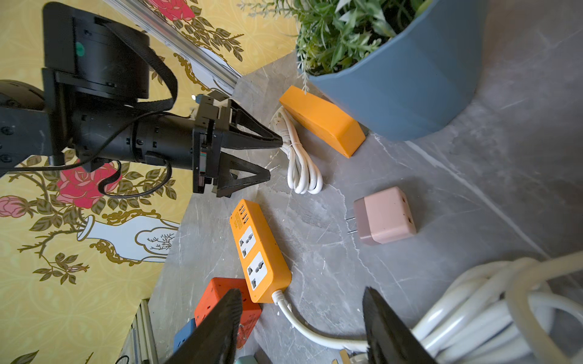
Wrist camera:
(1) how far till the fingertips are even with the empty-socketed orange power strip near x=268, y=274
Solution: 0.116 m
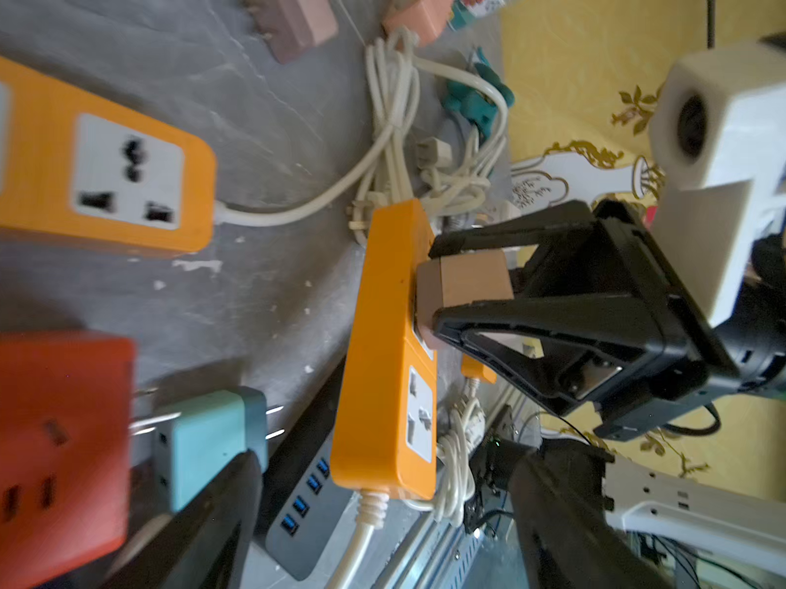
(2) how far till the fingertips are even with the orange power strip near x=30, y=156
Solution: 0.049 m
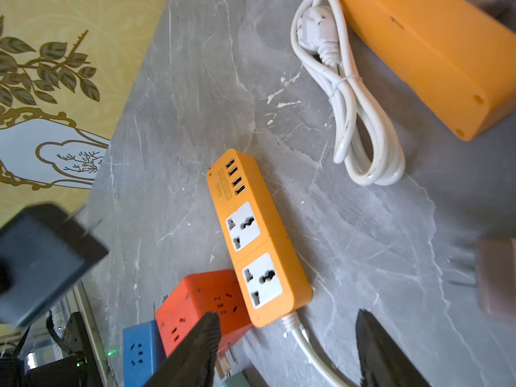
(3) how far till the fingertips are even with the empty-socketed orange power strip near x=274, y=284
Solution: 0.077 m
